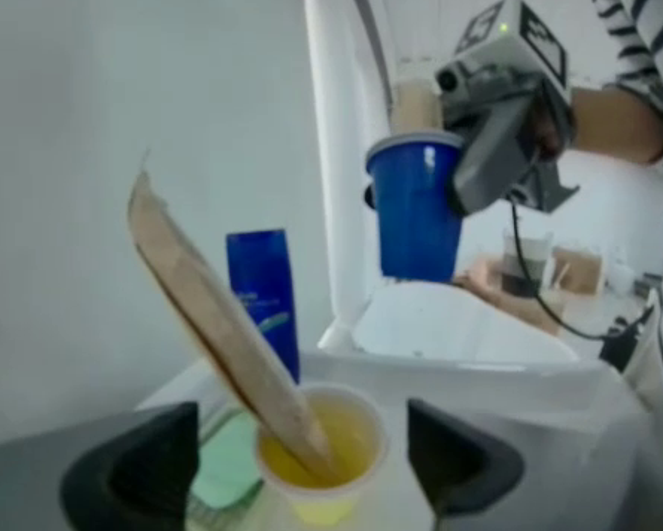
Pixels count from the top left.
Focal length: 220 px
When point 240,97 and point 371,91 are compared by camera distance, the farther is point 371,91.
The photo places point 324,209 at a depth of 40in.
Point 298,260 sits deeper in the scene than point 122,228, by 20in.
From the camera's viewpoint, the farther of point 166,422 and point 200,342 is point 200,342.
Taking depth into account, point 324,209 and point 240,97 are 24in apart.
